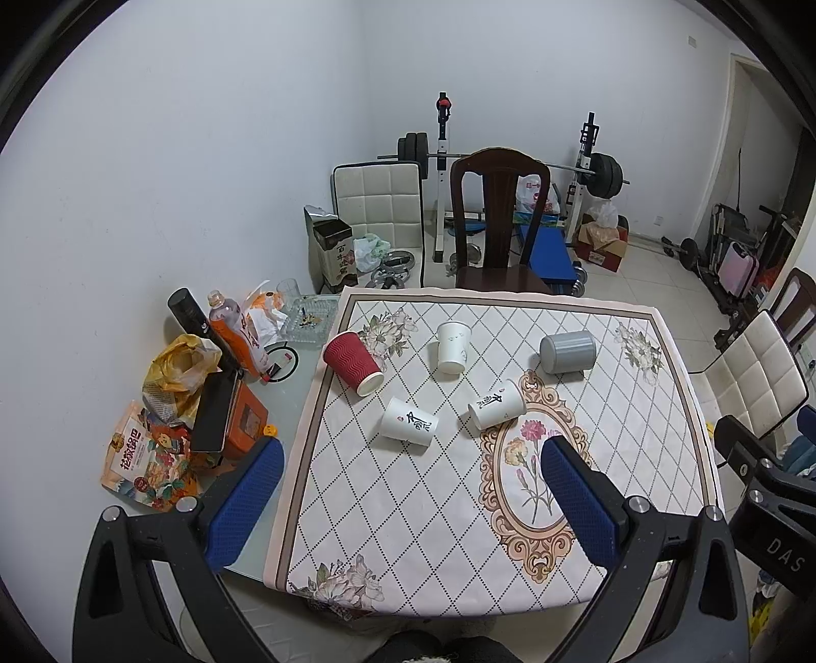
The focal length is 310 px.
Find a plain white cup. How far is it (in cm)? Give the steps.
Pixel: (453, 347)
Edges: (453, 376), (454, 321)
Size in the image = √((454 − 453)² + (376 − 321)²) = 55 px
Real size ≈ 10.5 cm
Depth = focal length × real size ÷ size in the image = 310 × 10.5 ÷ 55 = 59.2 cm
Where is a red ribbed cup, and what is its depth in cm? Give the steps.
Pixel: (353, 362)
Edges: (333, 338), (375, 390)
Size in the image = √((375 − 333)² + (390 − 338)²) = 67 px
Real size ≈ 12.4 cm
Depth = focal length × real size ÷ size in the image = 310 × 12.4 ÷ 67 = 57.4 cm
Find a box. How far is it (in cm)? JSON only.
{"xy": [204, 398], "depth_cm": 45.5}
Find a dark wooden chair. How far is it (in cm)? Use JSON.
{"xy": [500, 220], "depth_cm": 117.9}
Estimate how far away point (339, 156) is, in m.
1.282
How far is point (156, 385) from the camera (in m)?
0.412
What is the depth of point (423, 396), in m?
0.585
